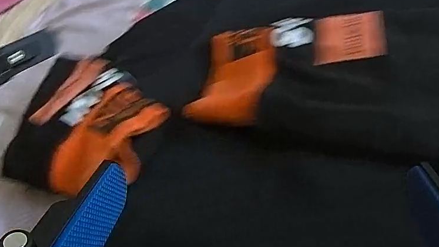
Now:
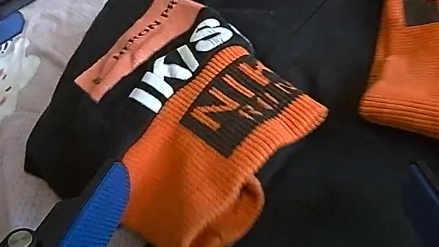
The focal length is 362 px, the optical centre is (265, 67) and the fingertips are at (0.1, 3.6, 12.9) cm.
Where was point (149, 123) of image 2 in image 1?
[69, 133]
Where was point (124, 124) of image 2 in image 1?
[57, 135]
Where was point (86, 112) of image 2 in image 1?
[36, 134]
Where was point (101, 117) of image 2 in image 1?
[44, 134]
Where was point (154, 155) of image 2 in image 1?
[70, 150]
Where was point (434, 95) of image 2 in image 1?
[232, 101]
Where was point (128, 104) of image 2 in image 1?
[59, 122]
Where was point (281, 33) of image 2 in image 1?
[150, 76]
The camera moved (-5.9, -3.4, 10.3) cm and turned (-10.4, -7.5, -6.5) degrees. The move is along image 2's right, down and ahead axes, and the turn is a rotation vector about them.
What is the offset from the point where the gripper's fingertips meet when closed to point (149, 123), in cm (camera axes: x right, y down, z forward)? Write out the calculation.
Same point in image 1: (69, 133)
Lens distortion: too large to triangulate
Depth ≈ 14.0 cm
Right of the camera ≈ -4.7 cm
Down from the camera ≈ 2.3 cm
From the fingertips = (right, down, depth) - fingertips = (-4.7, 2.3, 14.0) - (0.1, 3.6, 12.9) = (-4.8, -1.3, 1.1) cm
Between the fingers? maybe
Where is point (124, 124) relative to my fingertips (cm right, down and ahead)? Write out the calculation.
Same point in image 1: (57, 135)
Lens distortion: too large to triangulate
Depth ≈ 14.0 cm
Right of the camera ≈ -5.8 cm
Down from the camera ≈ 2.4 cm
From the fingertips = (right, down, depth) - fingertips = (-5.8, 2.4, 14.0) - (0.1, 3.6, 12.9) = (-5.9, -1.2, 1.1) cm
Between the fingers? no
